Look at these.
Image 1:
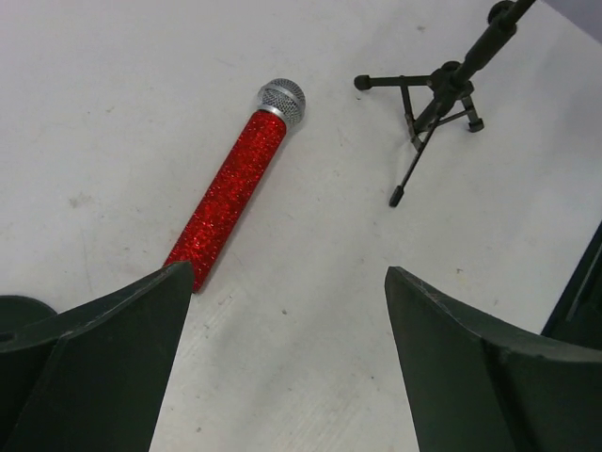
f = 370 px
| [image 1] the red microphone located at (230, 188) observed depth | 33.9 centimeters |
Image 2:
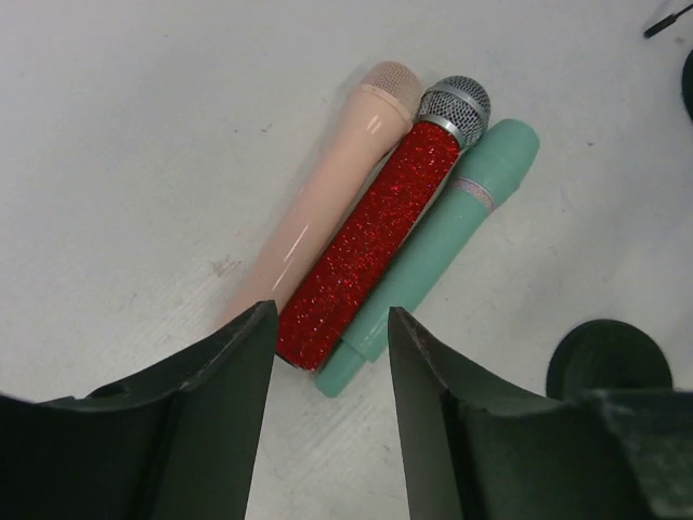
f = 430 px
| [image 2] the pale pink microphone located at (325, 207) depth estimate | 27.6 centimeters |
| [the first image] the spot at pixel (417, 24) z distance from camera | 47.5 centimeters |
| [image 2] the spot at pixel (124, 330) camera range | 27.5 centimeters |
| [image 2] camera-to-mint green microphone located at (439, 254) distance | 29.0 centimeters |
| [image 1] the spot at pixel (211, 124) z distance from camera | 39.3 centimeters |
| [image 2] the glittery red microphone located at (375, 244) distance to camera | 27.8 centimeters |
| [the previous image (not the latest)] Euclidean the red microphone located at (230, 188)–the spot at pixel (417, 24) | 34.2 centimeters |
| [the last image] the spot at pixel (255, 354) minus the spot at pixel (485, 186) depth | -17.1 centimeters |
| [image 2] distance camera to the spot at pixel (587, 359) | 33.4 centimeters |
